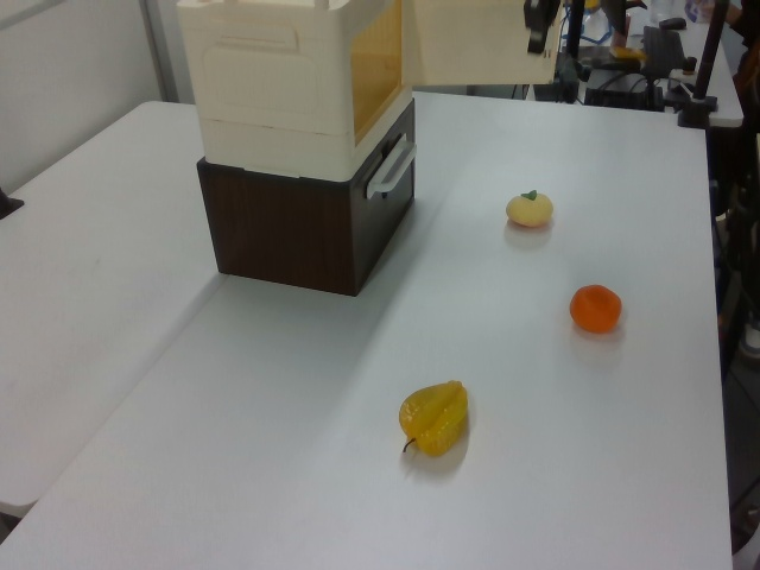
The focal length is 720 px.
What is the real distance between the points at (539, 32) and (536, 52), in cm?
3.5
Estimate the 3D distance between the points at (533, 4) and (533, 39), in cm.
8.2
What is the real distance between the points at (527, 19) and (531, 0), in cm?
3.3
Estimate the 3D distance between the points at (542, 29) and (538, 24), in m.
0.009
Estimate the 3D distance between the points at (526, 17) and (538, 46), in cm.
6.4
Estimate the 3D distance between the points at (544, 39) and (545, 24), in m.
0.029
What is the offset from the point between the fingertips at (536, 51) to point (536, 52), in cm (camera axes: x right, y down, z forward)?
-0.1, 0.4, -0.6
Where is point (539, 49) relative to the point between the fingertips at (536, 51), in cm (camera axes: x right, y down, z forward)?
0.3, 0.0, -1.2
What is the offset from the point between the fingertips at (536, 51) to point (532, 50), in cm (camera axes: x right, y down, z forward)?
-0.8, 0.2, -1.1
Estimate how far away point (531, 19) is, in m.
1.020
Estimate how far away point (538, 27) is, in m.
1.036
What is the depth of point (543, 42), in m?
1.070
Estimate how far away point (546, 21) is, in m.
1.042
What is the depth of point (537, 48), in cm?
107.2
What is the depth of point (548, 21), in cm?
104.8
